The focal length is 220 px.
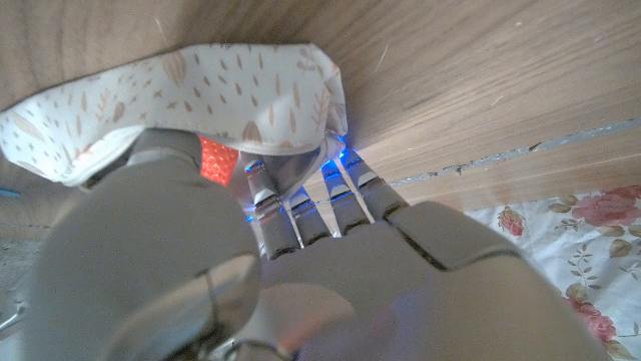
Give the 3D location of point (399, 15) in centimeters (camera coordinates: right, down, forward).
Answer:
(3.2, -6.1, 8.7)

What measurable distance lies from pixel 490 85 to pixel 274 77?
119 millimetres

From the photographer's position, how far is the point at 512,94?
0.133m

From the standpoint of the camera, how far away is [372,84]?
12.0 centimetres

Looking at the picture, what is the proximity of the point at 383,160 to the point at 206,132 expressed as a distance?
164 mm

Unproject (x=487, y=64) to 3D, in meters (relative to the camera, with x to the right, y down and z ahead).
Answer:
(0.085, -0.055, 0.111)

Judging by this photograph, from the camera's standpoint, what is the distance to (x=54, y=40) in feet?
0.295

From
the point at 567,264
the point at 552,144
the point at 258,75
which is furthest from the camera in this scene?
the point at 567,264

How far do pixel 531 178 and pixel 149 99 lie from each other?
380mm

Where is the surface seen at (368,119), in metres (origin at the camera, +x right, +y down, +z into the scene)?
(0.035, -0.040, 0.149)

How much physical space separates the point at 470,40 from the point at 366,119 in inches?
2.51

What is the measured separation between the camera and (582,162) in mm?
236

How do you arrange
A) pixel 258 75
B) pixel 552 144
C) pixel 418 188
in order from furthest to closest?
pixel 418 188, pixel 552 144, pixel 258 75

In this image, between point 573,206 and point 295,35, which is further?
point 573,206

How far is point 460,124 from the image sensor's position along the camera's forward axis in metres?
0.160

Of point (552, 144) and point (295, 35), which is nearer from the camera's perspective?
point (295, 35)

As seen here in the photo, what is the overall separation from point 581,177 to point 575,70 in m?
0.257

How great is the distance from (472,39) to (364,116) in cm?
6.3

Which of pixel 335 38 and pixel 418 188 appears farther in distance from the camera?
pixel 418 188

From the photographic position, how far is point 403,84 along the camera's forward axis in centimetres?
12.1

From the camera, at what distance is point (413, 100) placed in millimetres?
133

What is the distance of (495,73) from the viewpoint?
0.117 m

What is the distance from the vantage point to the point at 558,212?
1.174 ft
